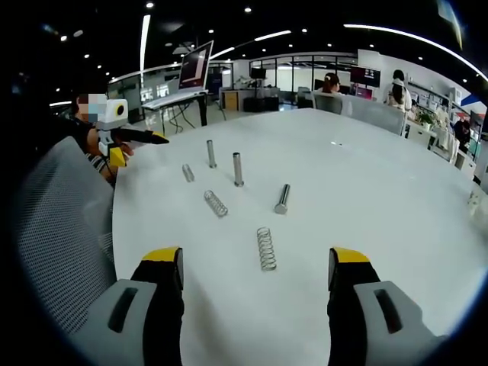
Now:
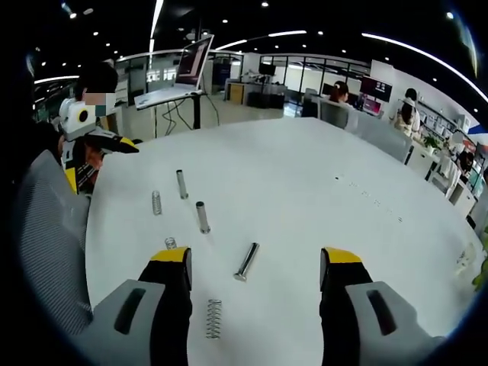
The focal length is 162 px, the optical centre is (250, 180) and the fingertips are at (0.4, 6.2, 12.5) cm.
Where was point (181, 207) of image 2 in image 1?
[211, 173]
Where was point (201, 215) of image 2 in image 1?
[237, 165]
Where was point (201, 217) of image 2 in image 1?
[236, 168]
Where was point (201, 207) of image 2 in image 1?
[237, 156]
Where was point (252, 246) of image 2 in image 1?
[285, 186]
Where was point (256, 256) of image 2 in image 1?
[289, 194]
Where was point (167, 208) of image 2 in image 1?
[198, 176]
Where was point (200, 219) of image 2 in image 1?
[235, 170]
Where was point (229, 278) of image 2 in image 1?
[270, 212]
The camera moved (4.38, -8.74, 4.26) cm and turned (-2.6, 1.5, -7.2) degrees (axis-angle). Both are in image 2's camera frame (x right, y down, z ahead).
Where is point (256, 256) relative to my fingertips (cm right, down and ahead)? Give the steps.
Same point in image 1: (289, 194)
Lens distortion: too large to triangulate
Estimated depth ≈ 21.0 cm
Right of the camera ≈ 1.0 cm
Down from the camera ≈ 10.8 cm
Offset = (right, down, depth) - fingertips = (1.0, 10.8, 21.0) - (0.4, 6.2, 12.5) = (0.6, 4.6, 8.5) cm
If I closed now, would that point be between the fingertips? no
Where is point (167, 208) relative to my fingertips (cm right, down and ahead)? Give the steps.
Same point in image 1: (198, 176)
Lens distortion: too large to triangulate
Estimated depth ≈ 26.5 cm
Right of the camera ≈ -15.1 cm
Down from the camera ≈ 5.2 cm
Offset = (right, down, depth) - fingertips = (-15.1, 5.2, 26.5) - (0.4, 6.2, 12.5) = (-15.5, -1.0, 14.0) cm
If I closed now, would that point be between the fingertips? no
